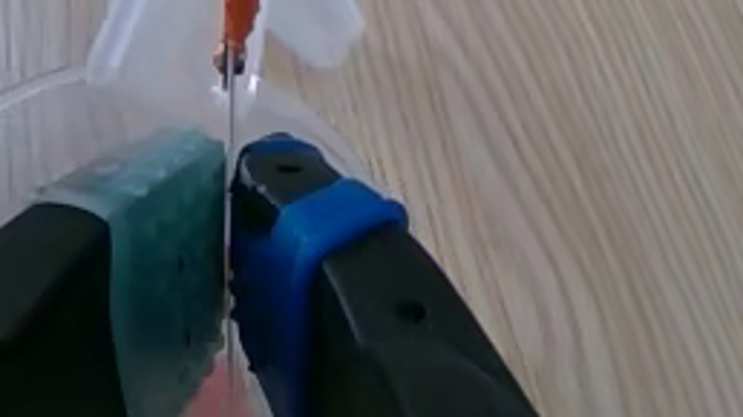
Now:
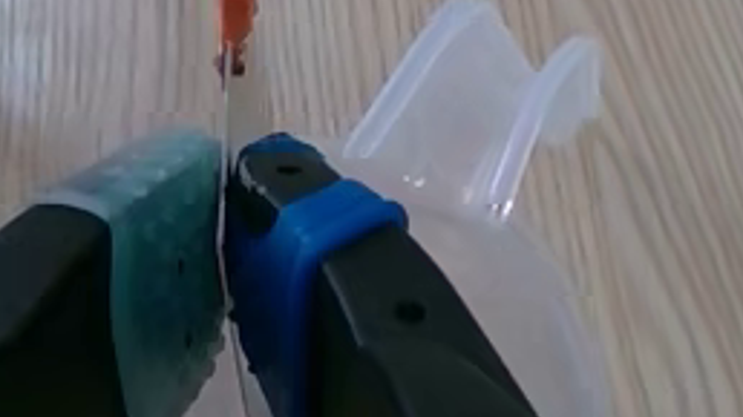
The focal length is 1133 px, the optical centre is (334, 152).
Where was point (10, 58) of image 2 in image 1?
out of view
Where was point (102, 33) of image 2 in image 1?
out of view
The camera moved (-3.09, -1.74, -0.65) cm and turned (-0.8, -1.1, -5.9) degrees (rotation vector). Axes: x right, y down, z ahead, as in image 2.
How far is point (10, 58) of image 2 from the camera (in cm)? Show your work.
Match in image 1: out of view, so can't triangulate
Estimated depth: about 31.8 cm
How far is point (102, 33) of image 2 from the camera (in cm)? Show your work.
Match in image 1: out of view, so can't triangulate
Estimated depth: about 31.6 cm
